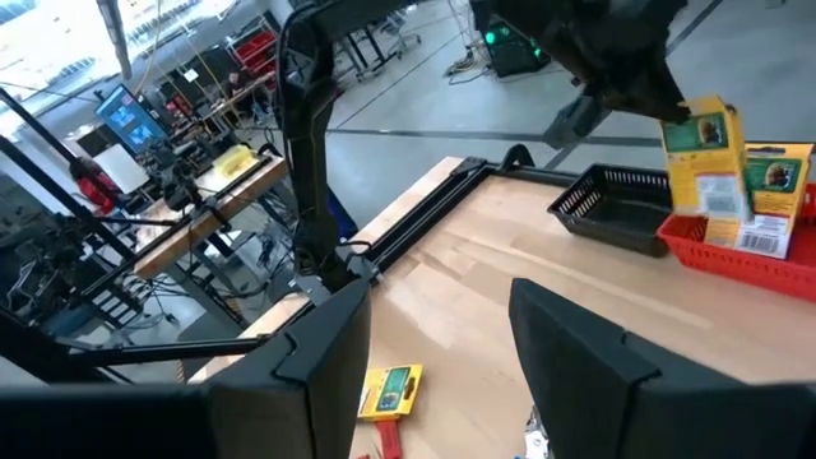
Query: Toward the red tray at pixel (786, 276), does the box at pixel (704, 142) need to move up or down in the image?
Result: Down
Query: If we drive the gripper forward 40 centimetres, do the fingertips stop short of the point where they'd be even with the red tray at pixel (786, 276)? (yes/no)
Result: No
Query: Should the box at pixel (704, 142) be slid right or left to be centred horizontally, assuming the camera doesn't move?
Result: Left
Query: Please say which way the red tray at pixel (786, 276) must be moved horizontally for it to be centred in this photo.
Result: Left
